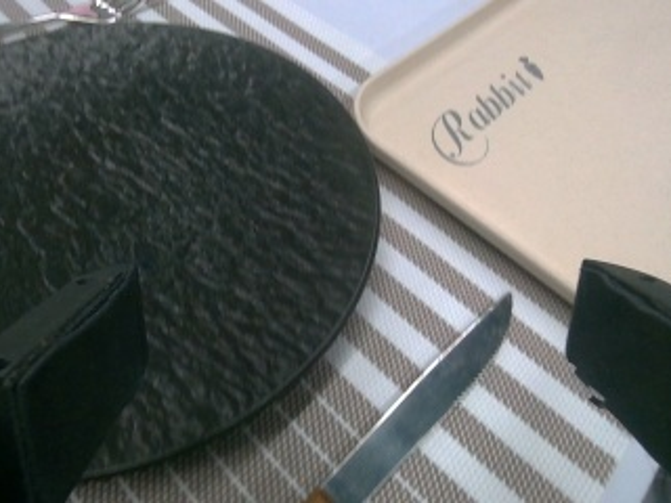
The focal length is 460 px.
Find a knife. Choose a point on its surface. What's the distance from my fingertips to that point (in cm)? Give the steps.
Where the fingertips would meet: pixel (350, 277), depth ≈ 11.2 cm
Knife: pixel (407, 420), depth ≈ 15.5 cm
Ahead = object depth - fingertip depth = 15.5 - 11.2 = 4.3 cm
Right of the fingertips ≈ 2.4 cm
Down from the fingertips ≈ 5.2 cm
Total distance = √(ahead² + right² + down²) = √(4.3² + 2.4² + 5.2²) = 7.2 cm
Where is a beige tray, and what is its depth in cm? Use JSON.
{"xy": [563, 118], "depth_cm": 24.1}
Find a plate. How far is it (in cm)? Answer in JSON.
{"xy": [139, 143], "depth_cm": 20.2}
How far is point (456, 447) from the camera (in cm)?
15.3
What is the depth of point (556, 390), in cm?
16.5
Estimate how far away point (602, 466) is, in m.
0.152
